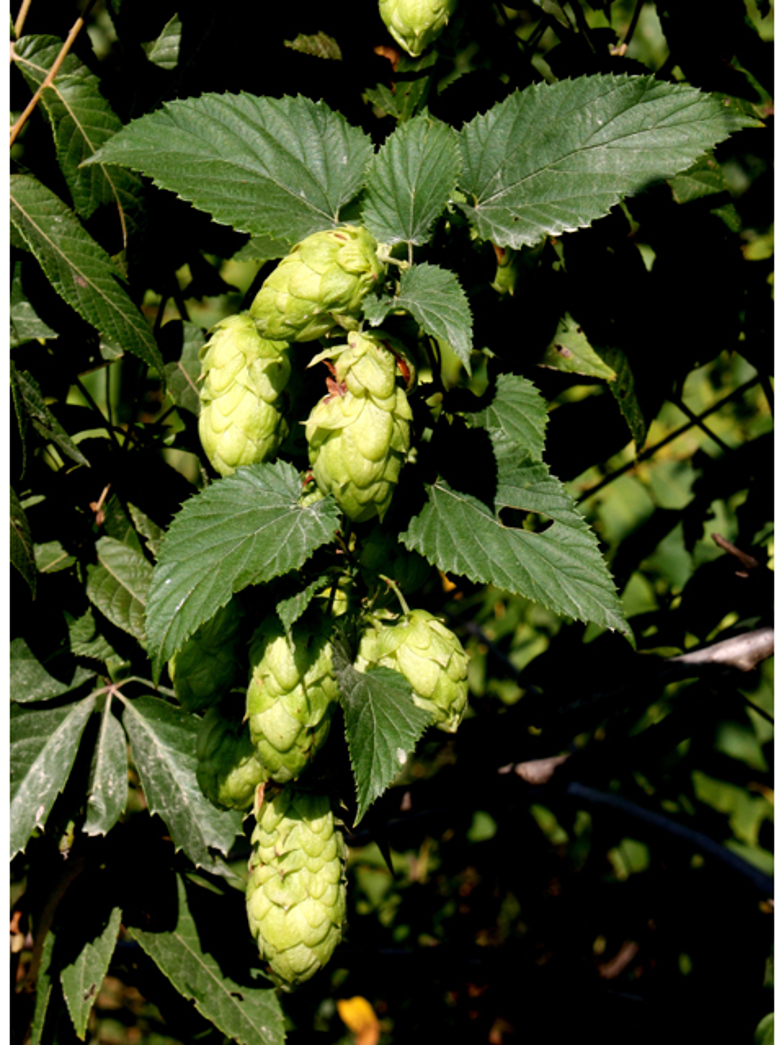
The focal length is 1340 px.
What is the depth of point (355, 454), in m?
0.254
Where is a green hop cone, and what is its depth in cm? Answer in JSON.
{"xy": [296, 884], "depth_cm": 28.5}
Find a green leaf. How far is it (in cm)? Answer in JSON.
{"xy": [580, 151], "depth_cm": 27.5}
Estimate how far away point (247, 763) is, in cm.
28.6
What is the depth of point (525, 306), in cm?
31.5
